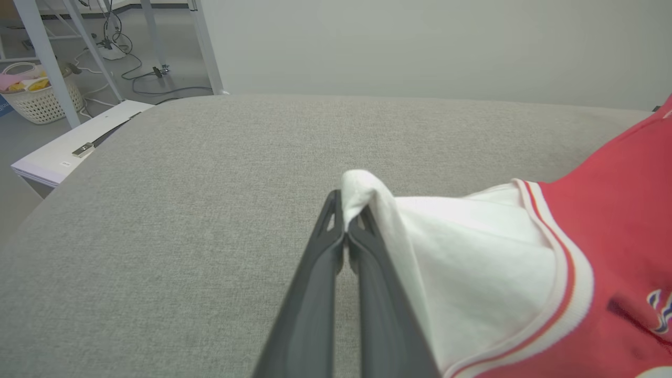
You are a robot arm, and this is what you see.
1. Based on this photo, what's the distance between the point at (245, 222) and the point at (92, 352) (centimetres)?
roughly 12.0 cm
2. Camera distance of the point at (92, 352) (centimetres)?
roughly 14.4 cm
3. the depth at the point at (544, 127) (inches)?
roughly 13.2 in
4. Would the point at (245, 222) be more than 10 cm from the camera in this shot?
yep
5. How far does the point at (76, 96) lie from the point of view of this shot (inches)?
roughly 38.7 in
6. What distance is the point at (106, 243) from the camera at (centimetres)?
roughly 19.6 cm
